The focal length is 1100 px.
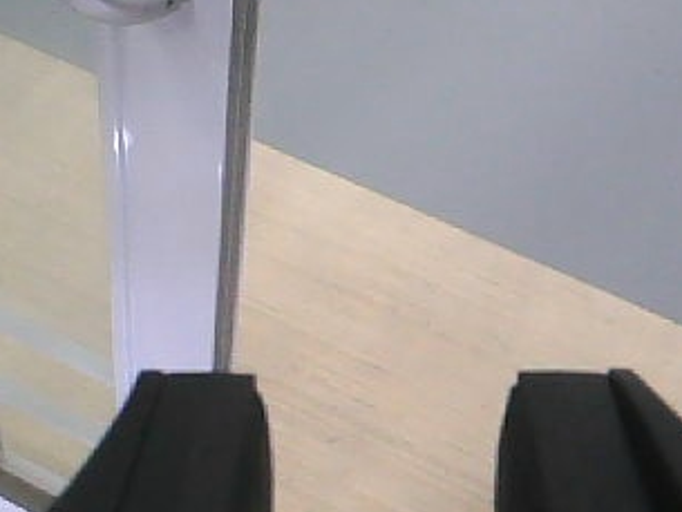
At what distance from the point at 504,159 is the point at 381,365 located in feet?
1.297

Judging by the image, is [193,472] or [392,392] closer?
[193,472]

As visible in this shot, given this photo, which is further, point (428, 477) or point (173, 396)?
point (428, 477)

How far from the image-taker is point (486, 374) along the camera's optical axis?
1.254 metres

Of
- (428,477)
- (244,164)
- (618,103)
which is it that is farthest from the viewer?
(618,103)

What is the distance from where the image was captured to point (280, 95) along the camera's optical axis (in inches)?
60.36

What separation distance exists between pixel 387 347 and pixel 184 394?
3.810 ft

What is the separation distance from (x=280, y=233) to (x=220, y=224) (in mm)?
733

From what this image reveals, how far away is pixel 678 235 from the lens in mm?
1442

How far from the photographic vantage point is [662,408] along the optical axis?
0.110m

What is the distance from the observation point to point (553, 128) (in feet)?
5.081

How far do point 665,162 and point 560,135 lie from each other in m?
0.150

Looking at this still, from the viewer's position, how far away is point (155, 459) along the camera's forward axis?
10.0 cm

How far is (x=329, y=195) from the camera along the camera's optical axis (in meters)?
1.403

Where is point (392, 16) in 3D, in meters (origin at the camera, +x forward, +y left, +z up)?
(1.673, -0.079, 0.365)

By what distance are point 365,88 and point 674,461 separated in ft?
4.886

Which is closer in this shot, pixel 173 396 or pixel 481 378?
pixel 173 396

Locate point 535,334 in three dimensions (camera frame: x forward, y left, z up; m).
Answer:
(1.297, -0.226, -0.090)

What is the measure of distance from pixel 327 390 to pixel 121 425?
112.2cm

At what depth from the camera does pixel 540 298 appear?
133.2 cm

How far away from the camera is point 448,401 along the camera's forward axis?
1.228m

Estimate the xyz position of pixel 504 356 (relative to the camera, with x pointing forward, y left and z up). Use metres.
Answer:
(1.276, -0.186, -0.114)

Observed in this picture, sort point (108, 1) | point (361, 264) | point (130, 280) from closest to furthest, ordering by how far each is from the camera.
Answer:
point (108, 1), point (130, 280), point (361, 264)
